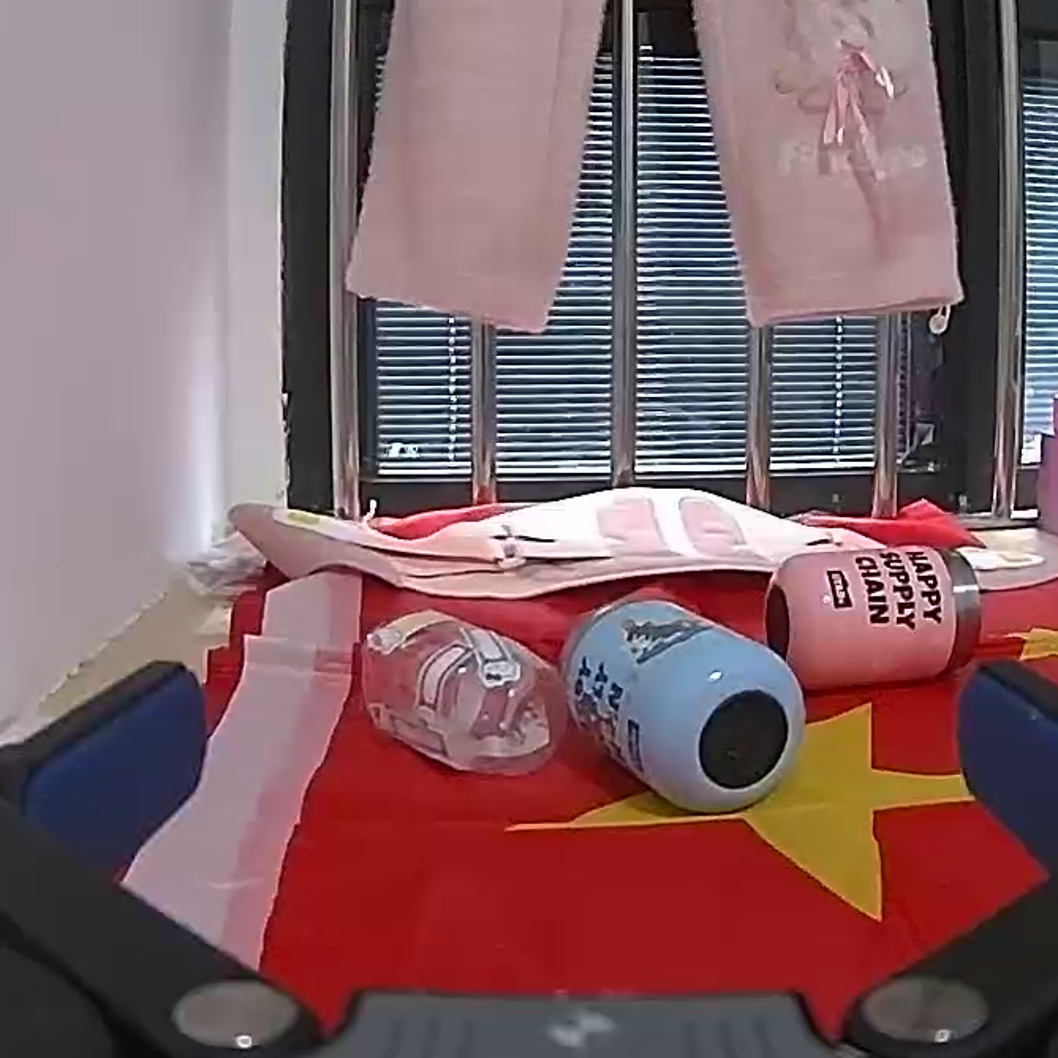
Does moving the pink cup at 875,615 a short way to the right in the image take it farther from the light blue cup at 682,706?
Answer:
yes
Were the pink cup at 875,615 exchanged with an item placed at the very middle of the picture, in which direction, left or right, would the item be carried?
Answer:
right
